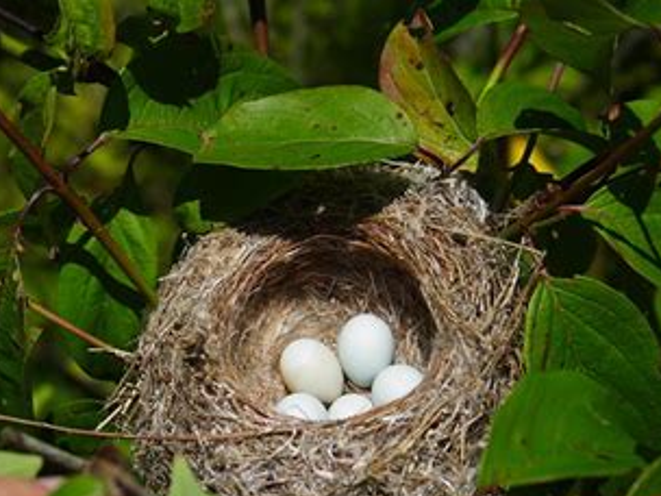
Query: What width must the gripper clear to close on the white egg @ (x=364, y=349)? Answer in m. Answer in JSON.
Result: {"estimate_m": 0.012}
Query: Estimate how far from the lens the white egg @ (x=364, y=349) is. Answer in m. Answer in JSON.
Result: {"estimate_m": 0.542}
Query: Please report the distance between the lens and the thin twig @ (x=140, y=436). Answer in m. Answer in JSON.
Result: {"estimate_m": 0.456}
